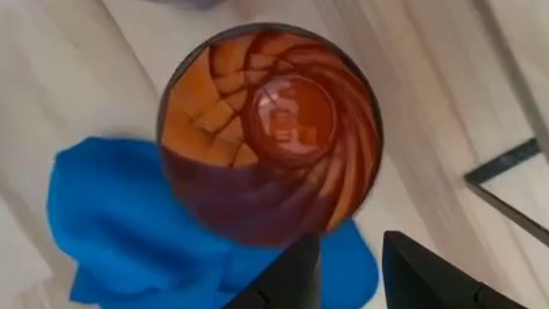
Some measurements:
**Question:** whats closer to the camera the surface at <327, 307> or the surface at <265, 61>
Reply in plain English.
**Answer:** The surface at <265, 61> is the nearer one.

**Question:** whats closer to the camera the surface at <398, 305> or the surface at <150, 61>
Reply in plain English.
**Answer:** The surface at <398, 305> is the nearer one.

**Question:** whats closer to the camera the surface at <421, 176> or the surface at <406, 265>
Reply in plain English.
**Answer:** The surface at <406, 265> is the nearer one.

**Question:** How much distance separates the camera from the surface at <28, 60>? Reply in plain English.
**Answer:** Looks like 290 millimeters.

